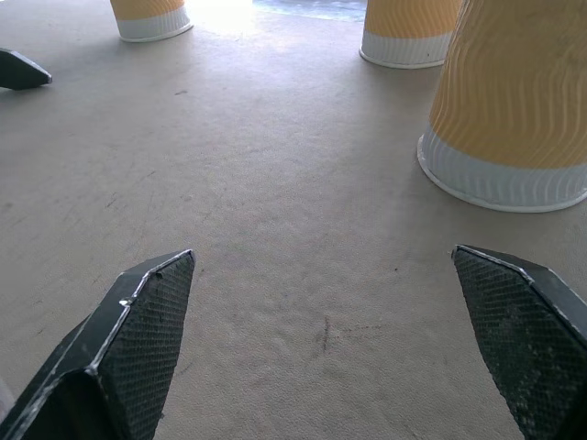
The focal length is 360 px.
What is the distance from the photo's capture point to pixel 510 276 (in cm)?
7.5

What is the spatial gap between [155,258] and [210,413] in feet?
0.163

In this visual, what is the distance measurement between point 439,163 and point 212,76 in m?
0.184

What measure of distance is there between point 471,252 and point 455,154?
7.9cm

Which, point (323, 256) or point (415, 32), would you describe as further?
point (415, 32)

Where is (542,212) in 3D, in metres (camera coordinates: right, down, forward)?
(0.105, -0.003, 0.149)

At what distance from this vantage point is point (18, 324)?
0.128m

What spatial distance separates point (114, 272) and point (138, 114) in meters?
0.135

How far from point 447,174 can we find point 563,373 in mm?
111

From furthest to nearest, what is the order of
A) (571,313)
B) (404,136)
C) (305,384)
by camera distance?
(404,136) > (305,384) > (571,313)

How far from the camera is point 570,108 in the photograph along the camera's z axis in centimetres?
12.4

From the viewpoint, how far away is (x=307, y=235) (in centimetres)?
15.0

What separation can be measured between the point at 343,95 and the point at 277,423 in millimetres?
189

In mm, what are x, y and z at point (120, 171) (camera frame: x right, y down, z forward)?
(-89, -26, 192)

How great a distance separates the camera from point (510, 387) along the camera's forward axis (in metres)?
0.073

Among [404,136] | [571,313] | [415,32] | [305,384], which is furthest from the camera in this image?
[415,32]

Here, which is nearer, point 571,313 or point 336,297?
point 571,313

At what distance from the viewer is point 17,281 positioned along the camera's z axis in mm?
142

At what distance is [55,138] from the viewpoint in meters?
0.223

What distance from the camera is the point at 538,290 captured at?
0.221 feet

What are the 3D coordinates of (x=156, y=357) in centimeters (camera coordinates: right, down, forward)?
(-2.7, 2.8, 7.4)

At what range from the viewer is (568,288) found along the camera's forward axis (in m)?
0.067

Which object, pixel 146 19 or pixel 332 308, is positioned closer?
pixel 332 308
